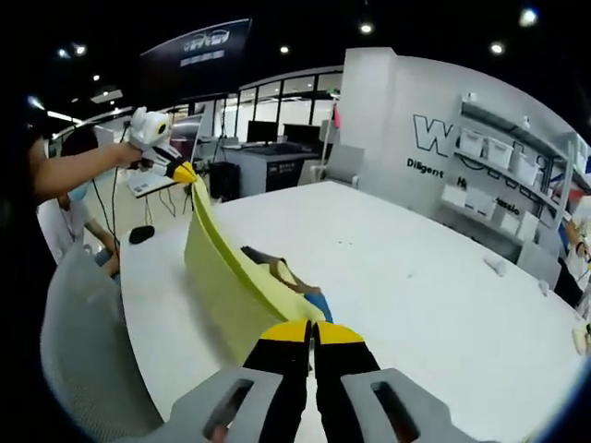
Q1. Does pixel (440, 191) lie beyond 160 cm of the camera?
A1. Yes.

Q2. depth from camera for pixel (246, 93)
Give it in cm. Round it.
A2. Looks like 444 cm.

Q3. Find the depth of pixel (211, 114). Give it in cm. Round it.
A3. 490 cm.

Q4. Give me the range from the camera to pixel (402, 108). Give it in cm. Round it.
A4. Approximately 202 cm.

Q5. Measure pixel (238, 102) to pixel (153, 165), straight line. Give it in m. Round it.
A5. About 6.04 m.

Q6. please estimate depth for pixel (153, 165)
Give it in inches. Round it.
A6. Its depth is about 11 in.

